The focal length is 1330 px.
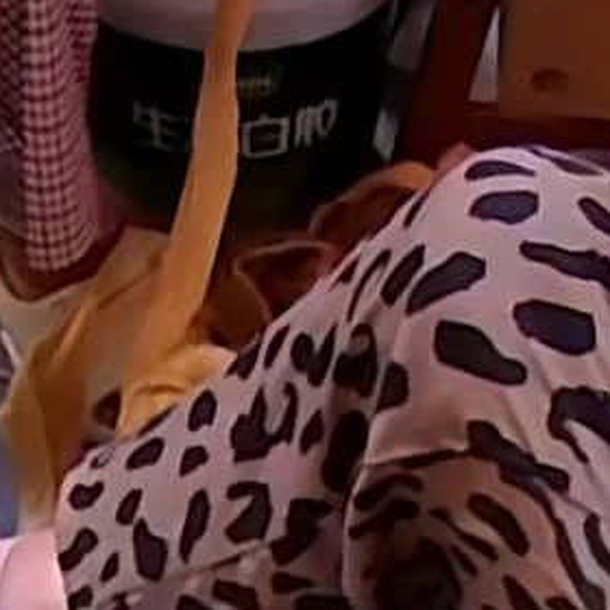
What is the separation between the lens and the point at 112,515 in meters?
0.565

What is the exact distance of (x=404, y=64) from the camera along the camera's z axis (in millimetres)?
1167

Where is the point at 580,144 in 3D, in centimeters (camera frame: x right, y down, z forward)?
(18.9, -11.0, 91.4)

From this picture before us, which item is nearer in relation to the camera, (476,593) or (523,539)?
(523,539)

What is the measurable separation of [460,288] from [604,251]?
0.043 m

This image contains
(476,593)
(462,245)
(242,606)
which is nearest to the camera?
(462,245)

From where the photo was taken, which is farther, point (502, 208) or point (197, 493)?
point (197, 493)

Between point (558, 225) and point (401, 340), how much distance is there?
59 mm

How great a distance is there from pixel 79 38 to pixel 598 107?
1.171 ft

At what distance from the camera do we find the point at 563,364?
0.383 meters

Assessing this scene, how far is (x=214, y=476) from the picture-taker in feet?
1.686

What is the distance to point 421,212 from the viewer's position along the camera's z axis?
1.427 feet

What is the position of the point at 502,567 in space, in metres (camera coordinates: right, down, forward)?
(0.061, 0.080, 0.421)

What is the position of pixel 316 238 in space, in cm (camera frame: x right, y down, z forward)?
(0.8, -4.6, 91.3)

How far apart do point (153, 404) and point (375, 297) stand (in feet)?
1.104

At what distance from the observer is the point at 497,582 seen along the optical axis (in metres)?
0.431

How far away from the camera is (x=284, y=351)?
0.488 m

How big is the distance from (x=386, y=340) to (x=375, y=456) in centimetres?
3.6

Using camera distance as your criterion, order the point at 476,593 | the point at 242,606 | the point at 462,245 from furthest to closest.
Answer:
the point at 242,606, the point at 476,593, the point at 462,245

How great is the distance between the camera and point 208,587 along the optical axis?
527 millimetres

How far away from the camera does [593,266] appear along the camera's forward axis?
0.389 meters

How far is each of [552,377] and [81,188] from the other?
39.5cm
